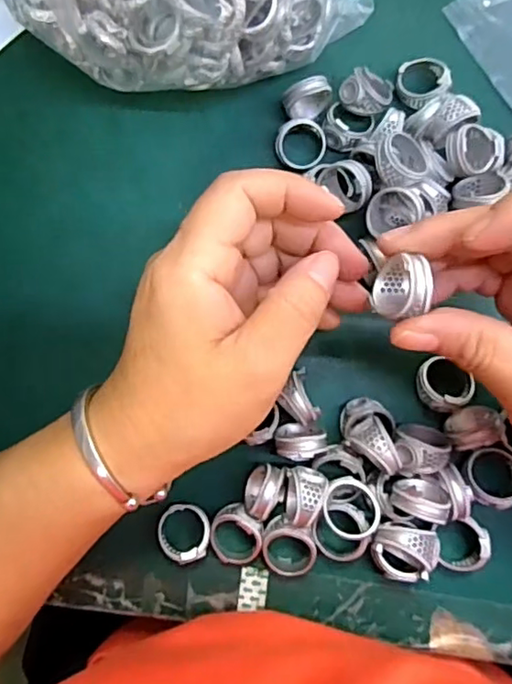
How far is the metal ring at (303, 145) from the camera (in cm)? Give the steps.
Edge pixels: (300, 118), (300, 173)
True size ≈ 2.8 cm
Size in the image = 173 − 118 = 55 px
Focal length ≈ 570 px
Depth = focal length × true size ÷ size in the image = 570 × 2.8 ÷ 55 = 29.0 cm
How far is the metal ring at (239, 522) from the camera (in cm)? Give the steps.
Edge pixels: (237, 503), (237, 565)
True size ≈ 2.9 cm
Size in the image = 565 − 503 = 62 px
Depth = focal length × true size ÷ size in the image = 570 × 2.9 ÷ 62 = 26.7 cm
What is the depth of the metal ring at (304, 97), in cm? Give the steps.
Edge pixels: (282, 97), (332, 97)
True size ≈ 2.5 cm
Size in the image = 332 − 282 = 50 px
Depth = focal length × true size ÷ size in the image = 570 × 2.5 ÷ 50 = 28.5 cm
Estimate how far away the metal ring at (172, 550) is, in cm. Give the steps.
Edge pixels: (183, 503), (183, 565)
True size ≈ 2.9 cm
Size in the image = 565 − 503 = 62 px
Depth = focal length × true size ÷ size in the image = 570 × 2.9 ÷ 62 = 26.7 cm
